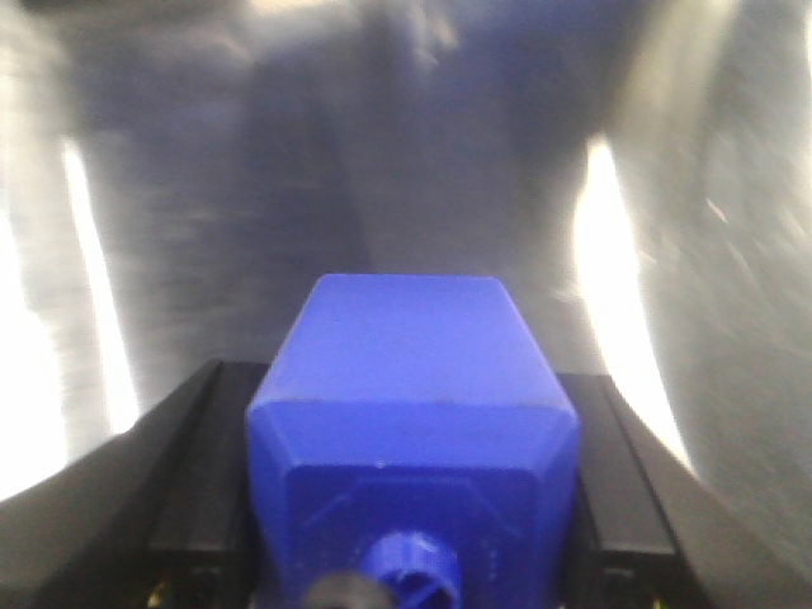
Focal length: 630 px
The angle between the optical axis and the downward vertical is 29 degrees.
